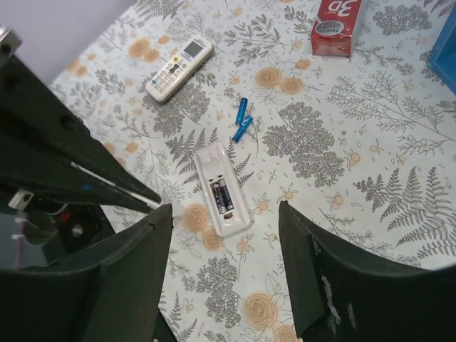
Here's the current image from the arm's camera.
Q1. Would a move to the left bring the gripper in line with the white remote control seen at <181, 67>?
A1. Yes.

Q2. How far must the end effector move forward until its tips are level with the white remote control seen at <181, 67> (mm)?
A2. 351 millimetres.

